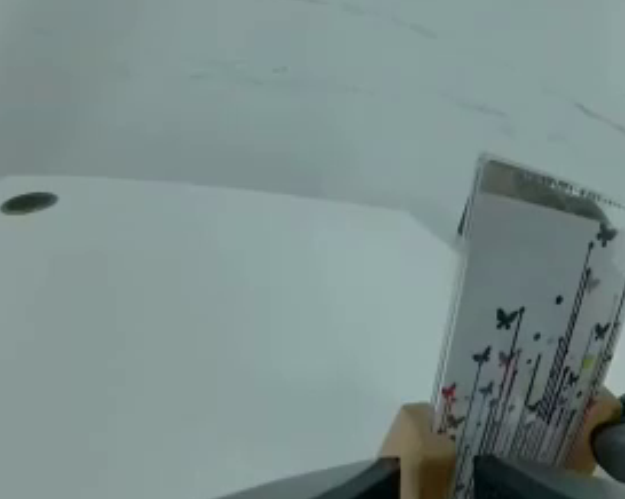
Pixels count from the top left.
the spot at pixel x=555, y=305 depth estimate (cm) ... 9.0
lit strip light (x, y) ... not found
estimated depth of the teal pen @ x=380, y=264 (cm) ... not in view
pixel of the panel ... x=534, y=330
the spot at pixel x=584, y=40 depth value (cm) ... 59.3
